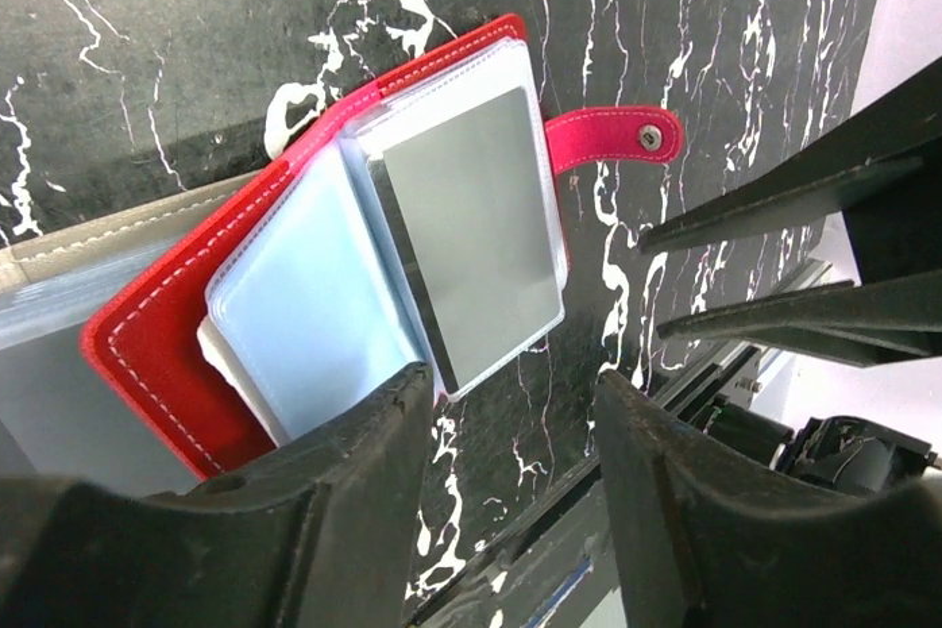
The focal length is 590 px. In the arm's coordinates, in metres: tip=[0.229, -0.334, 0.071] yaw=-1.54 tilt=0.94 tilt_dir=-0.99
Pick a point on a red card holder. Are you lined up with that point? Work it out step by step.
Red card holder: pixel (138, 336)
Going straight down, the gripper lands at: (411, 332)
Offset right in the image ~ -0.072 m
Offset up in the image ~ 0.035 m
Image right, in the arm's axes = (cos(yaw), sin(yaw)) = (cos(-1.54), sin(-1.54)) = (0.031, -1.000)
Image up, in the arm's axes = (-sin(yaw), cos(yaw)) = (1.000, 0.031)
Move = offset right * image right + offset up * image up = -0.072 * (0.031, -1.000) + 0.035 * (1.000, 0.031) = (0.033, 0.073) m
Goal = tip + move = (0.229, -0.334) + (0.033, 0.073) = (0.262, -0.261) m
Distance to move = sqrt(0.033**2 + 0.073**2) = 0.080 m
Lined up (within 0.02 m)? 0.080 >= 0.02, so no
